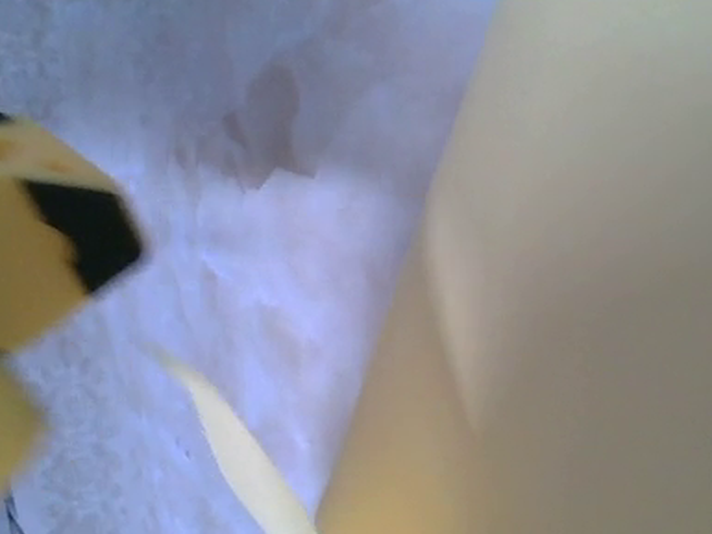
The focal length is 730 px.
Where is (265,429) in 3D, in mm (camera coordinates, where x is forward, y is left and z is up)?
(201, 25, -45)

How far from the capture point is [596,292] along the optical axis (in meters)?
0.102

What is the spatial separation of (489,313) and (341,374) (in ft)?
0.171

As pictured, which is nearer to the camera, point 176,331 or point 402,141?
point 402,141

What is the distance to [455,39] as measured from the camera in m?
0.120

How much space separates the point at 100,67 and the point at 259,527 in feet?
0.560

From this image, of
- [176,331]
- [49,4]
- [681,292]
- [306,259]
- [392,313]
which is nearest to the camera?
[681,292]

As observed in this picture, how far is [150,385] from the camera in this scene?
0.279m

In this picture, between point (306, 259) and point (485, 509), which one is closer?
point (485, 509)

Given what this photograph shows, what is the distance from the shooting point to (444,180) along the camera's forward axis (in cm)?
12.6

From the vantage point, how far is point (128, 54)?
0.812 feet

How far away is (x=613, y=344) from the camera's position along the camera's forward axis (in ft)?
0.328

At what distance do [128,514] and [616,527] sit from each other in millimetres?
280

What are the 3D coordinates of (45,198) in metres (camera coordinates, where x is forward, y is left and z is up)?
(0.126, 0.051, 0.011)

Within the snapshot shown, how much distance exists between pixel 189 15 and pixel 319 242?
3.25 inches

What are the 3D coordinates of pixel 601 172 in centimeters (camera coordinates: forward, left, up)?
(9.9, -3.4, 1.3)

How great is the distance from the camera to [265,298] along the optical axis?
18.9cm

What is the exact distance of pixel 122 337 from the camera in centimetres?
29.9

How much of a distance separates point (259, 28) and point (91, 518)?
12.61 inches

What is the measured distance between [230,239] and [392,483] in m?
0.084

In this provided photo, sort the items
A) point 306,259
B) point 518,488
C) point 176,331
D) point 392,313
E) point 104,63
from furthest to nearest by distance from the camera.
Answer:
point 104,63 > point 176,331 > point 306,259 > point 392,313 > point 518,488

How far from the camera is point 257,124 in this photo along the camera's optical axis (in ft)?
0.590

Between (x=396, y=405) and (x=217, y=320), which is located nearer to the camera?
(x=396, y=405)
